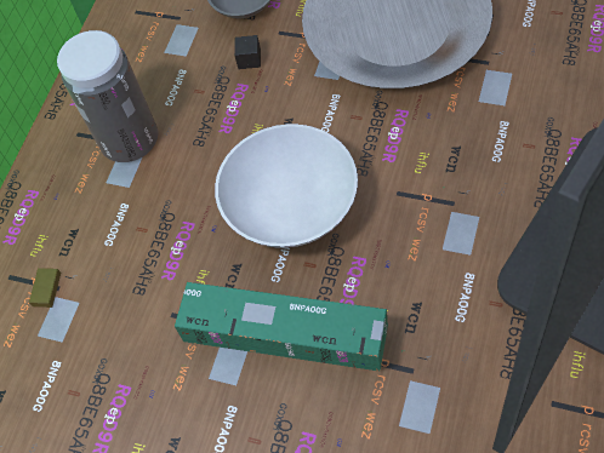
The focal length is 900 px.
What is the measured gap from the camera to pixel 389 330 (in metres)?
0.820

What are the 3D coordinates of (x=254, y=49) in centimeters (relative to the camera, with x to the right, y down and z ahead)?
(-5.1, -19.1, 96.9)

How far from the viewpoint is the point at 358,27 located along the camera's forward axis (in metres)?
0.995

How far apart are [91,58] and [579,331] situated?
0.504m

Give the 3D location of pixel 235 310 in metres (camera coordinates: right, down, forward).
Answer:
(-0.059, 0.075, 0.805)

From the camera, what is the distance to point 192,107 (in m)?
0.972

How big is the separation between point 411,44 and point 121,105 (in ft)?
1.053

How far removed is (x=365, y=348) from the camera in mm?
774

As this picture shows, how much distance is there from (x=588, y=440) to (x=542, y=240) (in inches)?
7.32

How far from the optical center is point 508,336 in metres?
0.805

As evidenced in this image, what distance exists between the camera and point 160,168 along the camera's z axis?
93.7cm

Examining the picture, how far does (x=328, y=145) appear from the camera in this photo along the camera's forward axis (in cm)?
88.8

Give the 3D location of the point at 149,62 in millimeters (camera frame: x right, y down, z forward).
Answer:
(-171, -184, 1010)

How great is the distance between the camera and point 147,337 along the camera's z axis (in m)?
0.844

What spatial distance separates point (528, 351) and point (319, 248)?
431 mm

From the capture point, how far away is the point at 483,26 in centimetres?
95.5
